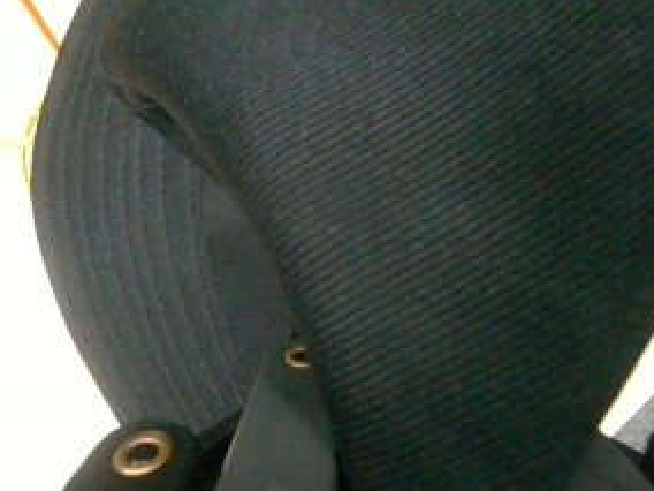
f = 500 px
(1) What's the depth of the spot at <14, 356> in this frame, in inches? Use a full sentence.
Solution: The estimated depth of the spot at <14, 356> from the camera is 13.9 in.
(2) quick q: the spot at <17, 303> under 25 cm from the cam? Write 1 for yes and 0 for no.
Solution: 0
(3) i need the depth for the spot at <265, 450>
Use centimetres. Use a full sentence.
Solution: In camera coordinates, the spot at <265, 450> has a depth of 6.5 cm.
